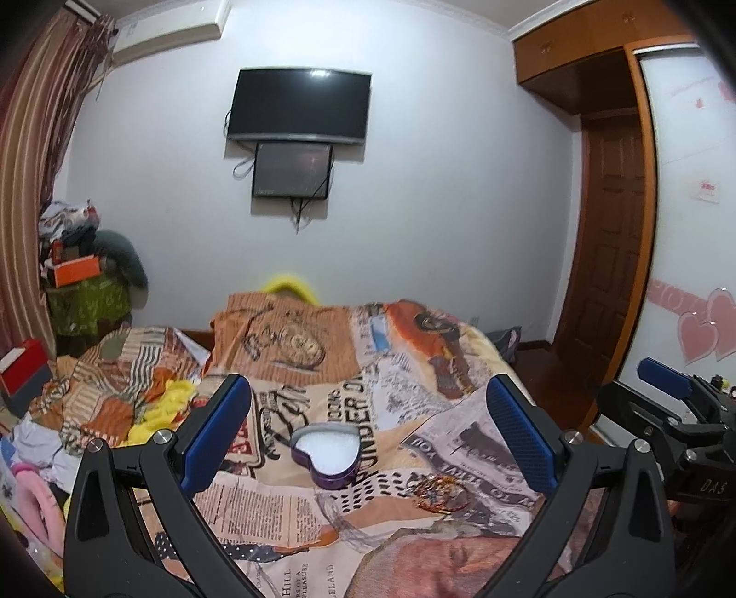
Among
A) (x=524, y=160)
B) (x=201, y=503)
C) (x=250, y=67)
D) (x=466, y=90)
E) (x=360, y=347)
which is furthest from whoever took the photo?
(x=524, y=160)

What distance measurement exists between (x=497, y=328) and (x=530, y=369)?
1.344 ft

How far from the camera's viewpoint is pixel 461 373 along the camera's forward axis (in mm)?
696

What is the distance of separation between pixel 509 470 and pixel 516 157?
1.940 meters

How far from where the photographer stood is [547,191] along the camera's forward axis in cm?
171.0

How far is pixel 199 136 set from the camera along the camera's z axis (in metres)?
1.182

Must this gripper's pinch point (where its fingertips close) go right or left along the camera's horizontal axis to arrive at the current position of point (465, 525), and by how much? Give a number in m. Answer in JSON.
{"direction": "right", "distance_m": 0.098}

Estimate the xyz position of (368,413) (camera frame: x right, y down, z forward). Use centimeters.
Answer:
(-0.1, 19.6, 44.7)

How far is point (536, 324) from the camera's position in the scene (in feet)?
6.673

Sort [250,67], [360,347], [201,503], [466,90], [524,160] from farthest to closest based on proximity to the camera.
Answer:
1. [524,160]
2. [466,90]
3. [250,67]
4. [360,347]
5. [201,503]

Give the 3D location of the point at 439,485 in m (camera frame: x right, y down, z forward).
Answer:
(0.085, 0.228, 0.278)

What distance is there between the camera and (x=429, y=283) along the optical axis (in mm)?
1718

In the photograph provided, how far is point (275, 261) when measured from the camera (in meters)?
1.491

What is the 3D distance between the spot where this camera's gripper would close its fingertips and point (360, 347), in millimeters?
700

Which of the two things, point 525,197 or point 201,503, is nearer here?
point 201,503

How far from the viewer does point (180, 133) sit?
1.143m

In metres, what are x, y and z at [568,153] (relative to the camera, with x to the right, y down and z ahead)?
(1.633, -1.167, 1.661)

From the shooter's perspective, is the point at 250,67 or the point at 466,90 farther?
the point at 466,90

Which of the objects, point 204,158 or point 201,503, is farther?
point 204,158

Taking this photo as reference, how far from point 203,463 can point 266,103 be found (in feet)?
5.232

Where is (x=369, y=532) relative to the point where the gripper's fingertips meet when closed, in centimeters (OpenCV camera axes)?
(0.1, 20.0, 7.8)

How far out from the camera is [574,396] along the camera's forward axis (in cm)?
146.2

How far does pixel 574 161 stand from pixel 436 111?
4.306ft

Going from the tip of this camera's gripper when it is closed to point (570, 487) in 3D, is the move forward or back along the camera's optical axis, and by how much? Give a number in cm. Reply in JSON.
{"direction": "back", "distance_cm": 8.5}

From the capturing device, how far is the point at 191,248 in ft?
4.453

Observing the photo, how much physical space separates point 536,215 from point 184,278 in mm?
2371

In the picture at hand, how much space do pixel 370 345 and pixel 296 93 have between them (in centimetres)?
131.4
